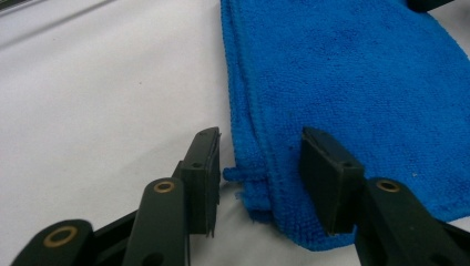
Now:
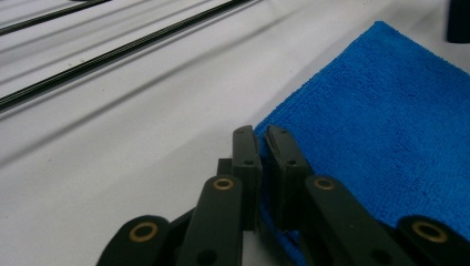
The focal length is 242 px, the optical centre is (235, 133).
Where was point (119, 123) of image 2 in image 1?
[107, 18]
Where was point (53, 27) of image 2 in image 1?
out of view
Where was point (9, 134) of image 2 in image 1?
[19, 23]
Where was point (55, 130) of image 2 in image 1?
[56, 21]
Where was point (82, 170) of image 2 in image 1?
[81, 47]
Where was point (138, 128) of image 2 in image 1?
[123, 21]
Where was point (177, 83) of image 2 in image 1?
out of view
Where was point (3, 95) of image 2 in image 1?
out of view
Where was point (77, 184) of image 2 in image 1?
[77, 56]
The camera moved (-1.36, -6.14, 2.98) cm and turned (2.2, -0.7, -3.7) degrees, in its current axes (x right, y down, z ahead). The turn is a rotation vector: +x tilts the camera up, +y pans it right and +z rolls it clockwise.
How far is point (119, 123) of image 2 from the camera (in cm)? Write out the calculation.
Same point in image 1: (107, 18)
Lens distortion: small
With the camera's turn undone = (107, 18) rotated by (-2.2, 0.7, 3.7) degrees = (120, 22)
Disparity in y = 22 - 123 = -101 px
Pixels from centre = 22 - 133 = -111 px
Depth = (focal length × move down - pixels from centre × move ahead) / disparity = (242 × (-6.14) - (-111) × 2.98) / (-101) = (-1485.88 - (-330.78)) / (-101) = -1155.1 / (-101) = 11.4 cm
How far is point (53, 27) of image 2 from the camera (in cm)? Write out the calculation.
Same point in image 1: out of view, so can't triangulate
Depth ≈ 13.0 cm
